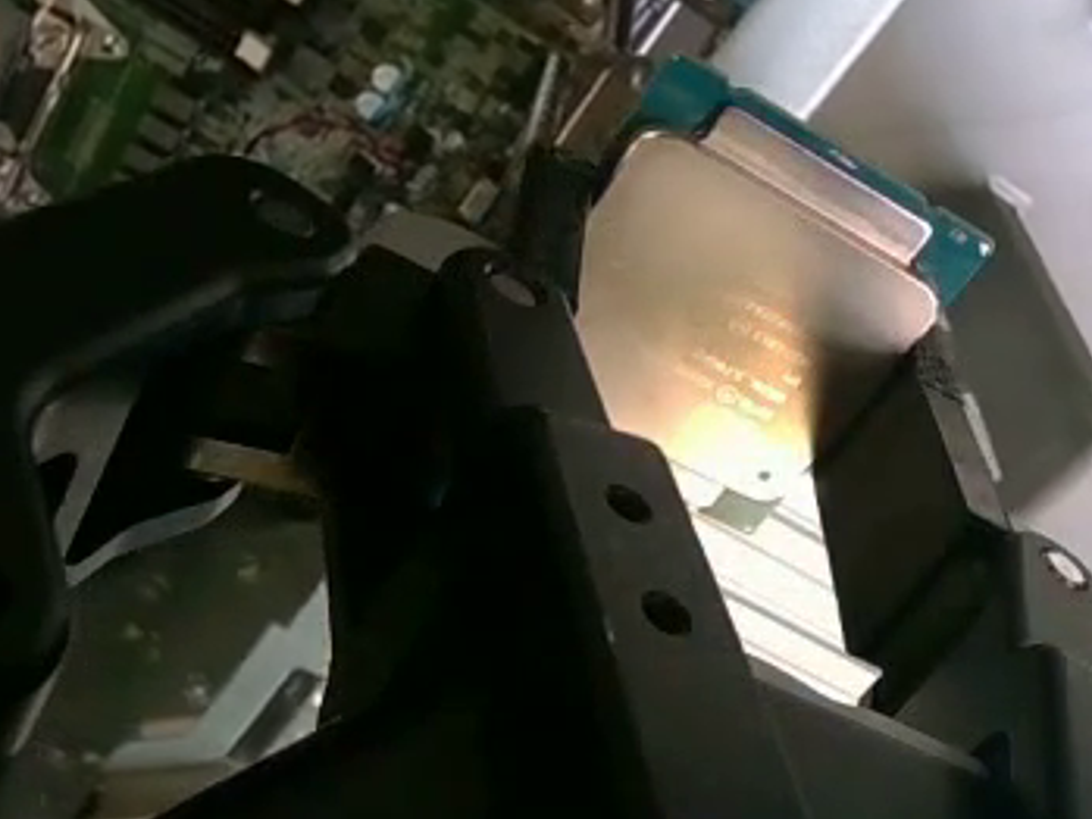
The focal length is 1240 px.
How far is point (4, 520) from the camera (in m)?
0.067
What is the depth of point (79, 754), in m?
0.291
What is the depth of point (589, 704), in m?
0.070
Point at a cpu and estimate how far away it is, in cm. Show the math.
Pixel: (774, 307)
Edge pixels: (595, 202), (864, 368)
Size in the image = √((864 − 595)² + (368 − 202)²) = 316 px
True size ≈ 3.8 cm
Distance from the camera = focal length × true size ÷ size in the image = 1240 × 3.8 ÷ 316 = 14.9 cm
